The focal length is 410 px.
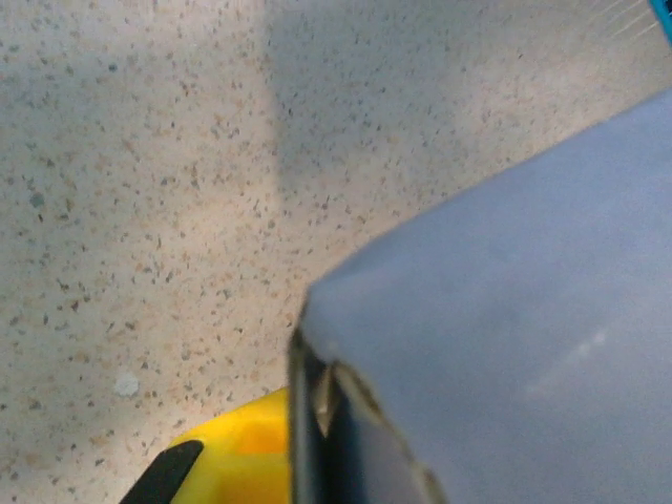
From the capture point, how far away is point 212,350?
6.16 inches

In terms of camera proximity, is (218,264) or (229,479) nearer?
(229,479)

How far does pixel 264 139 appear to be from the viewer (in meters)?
0.190

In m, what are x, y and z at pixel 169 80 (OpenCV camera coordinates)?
(-0.072, -0.074, 0.175)

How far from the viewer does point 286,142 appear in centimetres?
19.5

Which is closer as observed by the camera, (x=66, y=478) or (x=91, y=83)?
(x=66, y=478)

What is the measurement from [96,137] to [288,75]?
0.313 feet

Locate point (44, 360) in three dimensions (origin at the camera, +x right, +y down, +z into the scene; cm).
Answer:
(-9.4, 3.5, 13.1)

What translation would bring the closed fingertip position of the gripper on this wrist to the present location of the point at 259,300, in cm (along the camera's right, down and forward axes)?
(-3.3, -1.4, 7.7)

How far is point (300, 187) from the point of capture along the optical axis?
7.58 inches

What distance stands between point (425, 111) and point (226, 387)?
0.625 feet

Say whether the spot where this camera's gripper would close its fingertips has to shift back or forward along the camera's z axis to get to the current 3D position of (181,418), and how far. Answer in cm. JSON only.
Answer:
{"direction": "forward", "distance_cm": 5.2}

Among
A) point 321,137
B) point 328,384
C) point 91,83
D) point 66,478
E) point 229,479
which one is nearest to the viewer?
point 229,479

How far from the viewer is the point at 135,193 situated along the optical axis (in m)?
0.157

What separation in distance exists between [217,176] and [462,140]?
6.22 inches

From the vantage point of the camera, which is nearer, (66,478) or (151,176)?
(66,478)

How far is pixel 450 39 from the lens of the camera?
0.909ft

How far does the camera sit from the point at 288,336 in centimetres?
17.2

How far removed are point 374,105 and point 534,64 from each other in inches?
7.02

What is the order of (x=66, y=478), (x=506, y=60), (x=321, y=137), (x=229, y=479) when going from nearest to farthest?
(x=229, y=479), (x=66, y=478), (x=321, y=137), (x=506, y=60)

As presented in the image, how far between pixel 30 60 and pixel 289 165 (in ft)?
0.346

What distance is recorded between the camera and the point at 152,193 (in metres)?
0.160

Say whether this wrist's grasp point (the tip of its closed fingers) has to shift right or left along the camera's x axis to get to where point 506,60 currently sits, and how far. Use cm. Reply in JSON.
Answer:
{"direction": "right", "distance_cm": 12.7}

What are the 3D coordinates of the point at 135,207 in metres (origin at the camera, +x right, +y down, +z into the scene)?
(-0.077, -0.017, 0.156)

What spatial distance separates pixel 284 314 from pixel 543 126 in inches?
9.90

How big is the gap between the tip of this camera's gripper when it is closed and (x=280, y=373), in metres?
0.079

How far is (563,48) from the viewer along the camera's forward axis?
35.0 cm
